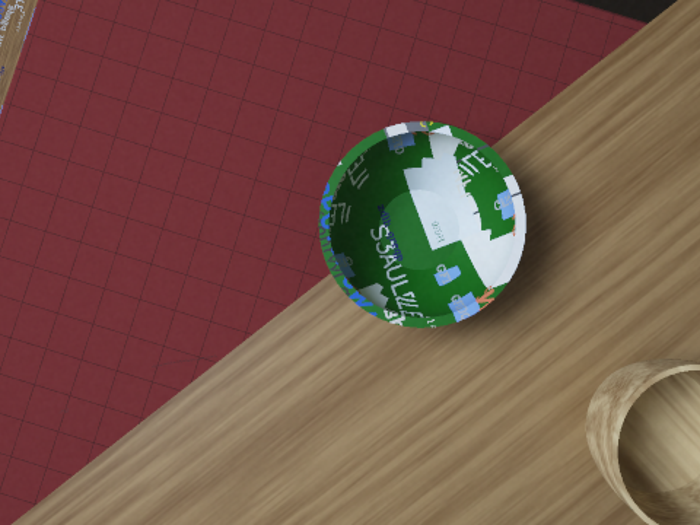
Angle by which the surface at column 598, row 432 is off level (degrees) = 87
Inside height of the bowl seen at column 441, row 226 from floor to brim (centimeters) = 3
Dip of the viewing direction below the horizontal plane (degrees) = 86
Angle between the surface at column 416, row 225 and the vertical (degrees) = 90
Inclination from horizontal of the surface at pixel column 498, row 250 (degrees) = 59
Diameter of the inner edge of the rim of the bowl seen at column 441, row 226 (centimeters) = 9
